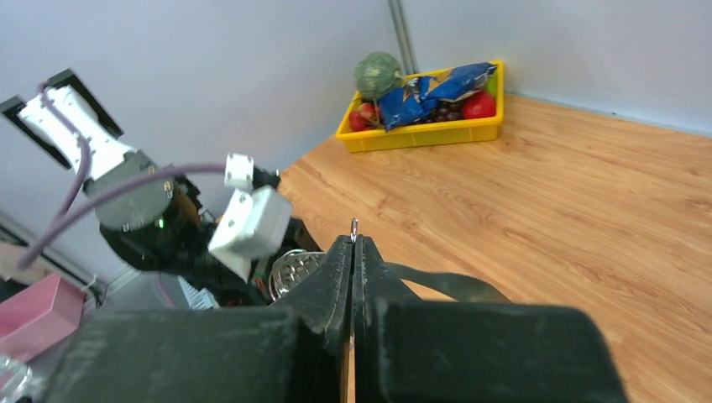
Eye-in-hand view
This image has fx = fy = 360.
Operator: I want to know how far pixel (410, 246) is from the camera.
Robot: about 63.2 cm
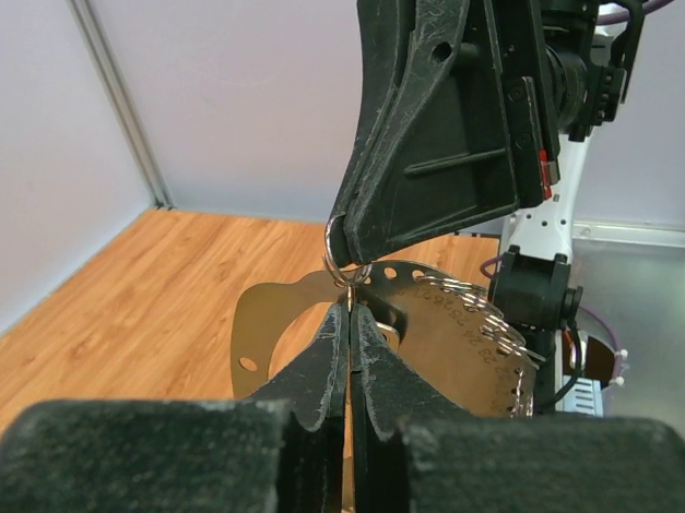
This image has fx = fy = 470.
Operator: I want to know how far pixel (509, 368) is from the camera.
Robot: about 13.8 cm
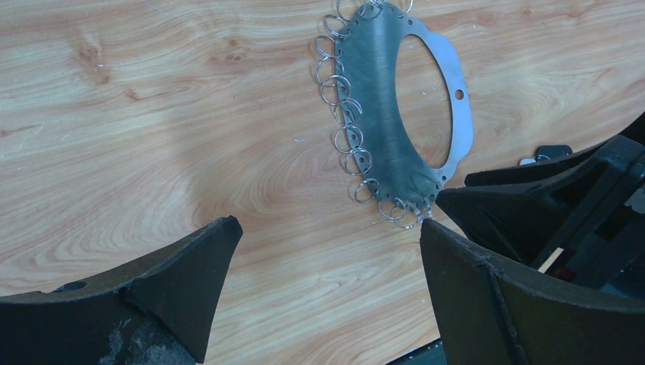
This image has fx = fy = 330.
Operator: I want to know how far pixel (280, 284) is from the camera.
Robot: about 24.9 cm
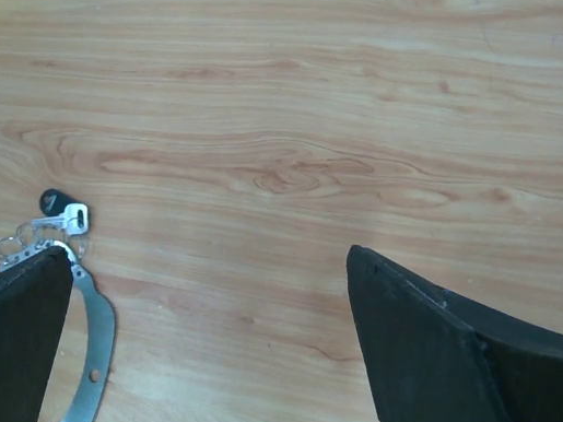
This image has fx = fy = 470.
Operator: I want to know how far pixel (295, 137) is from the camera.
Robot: about 34.6 cm
